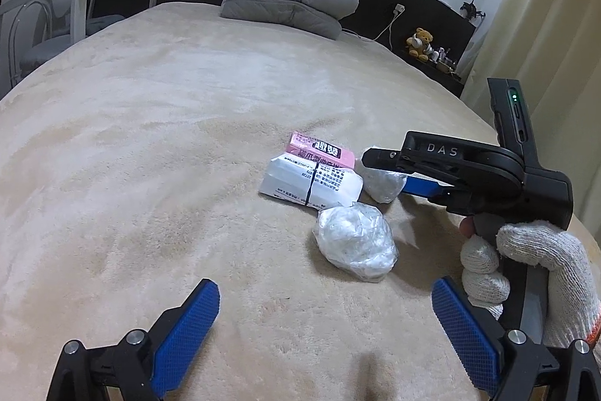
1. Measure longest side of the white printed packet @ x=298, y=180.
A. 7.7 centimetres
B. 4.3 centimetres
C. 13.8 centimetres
A. 7.7 centimetres
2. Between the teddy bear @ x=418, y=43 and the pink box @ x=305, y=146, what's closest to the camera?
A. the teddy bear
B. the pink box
B. the pink box
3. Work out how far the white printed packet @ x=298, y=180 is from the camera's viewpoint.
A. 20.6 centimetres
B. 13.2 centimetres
A. 20.6 centimetres
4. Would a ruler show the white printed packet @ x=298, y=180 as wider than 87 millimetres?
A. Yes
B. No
B. No
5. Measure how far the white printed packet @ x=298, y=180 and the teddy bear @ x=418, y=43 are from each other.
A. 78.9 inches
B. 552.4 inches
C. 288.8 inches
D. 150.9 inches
A. 78.9 inches
